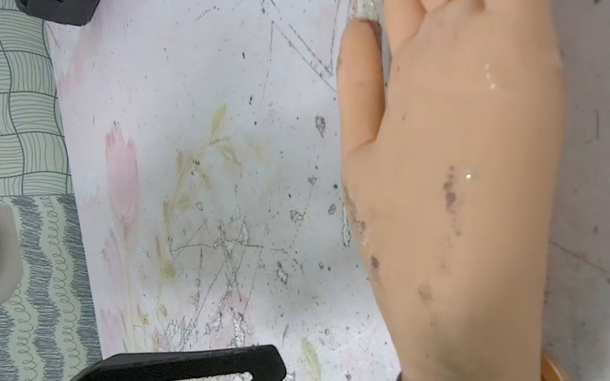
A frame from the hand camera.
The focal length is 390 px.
Query: does the spot at pixel (120, 43) exceed 77 cm in distance from the camera
Options: No | Yes
Result: No
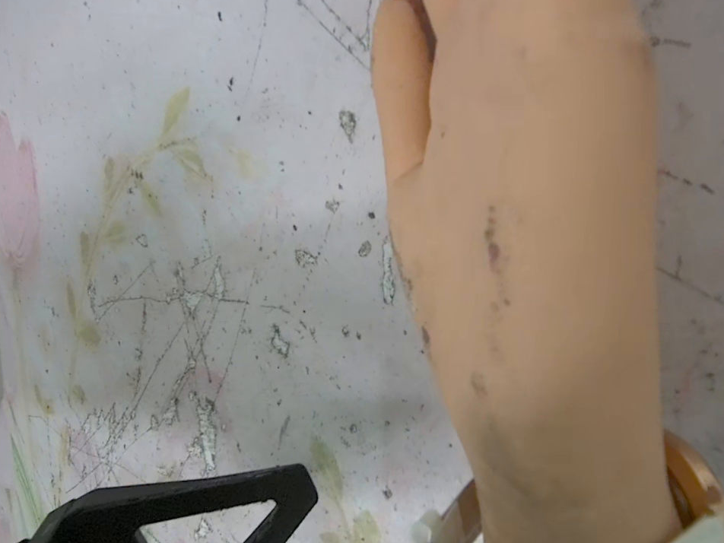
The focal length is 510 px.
Query: does the spot at pixel (58, 198) exceed 80 cm in distance from the camera
Options: No | Yes
Result: No
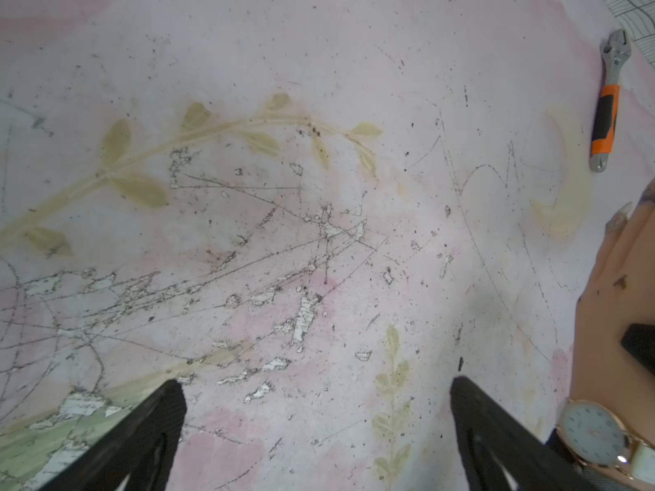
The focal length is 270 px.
Query: does the spot at pixel (533, 324) exceed 60 cm in distance from the camera
Options: Yes | No
Result: No
